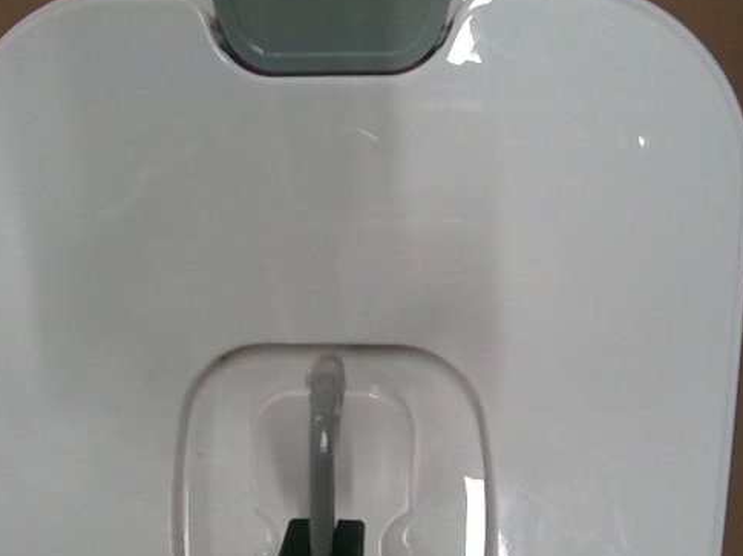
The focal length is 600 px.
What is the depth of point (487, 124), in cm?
15.2
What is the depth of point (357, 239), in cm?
15.7
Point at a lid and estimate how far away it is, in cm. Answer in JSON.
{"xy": [97, 284], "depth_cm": 16.3}
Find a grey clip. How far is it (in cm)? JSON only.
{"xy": [327, 23], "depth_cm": 14.8}
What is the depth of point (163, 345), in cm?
16.5
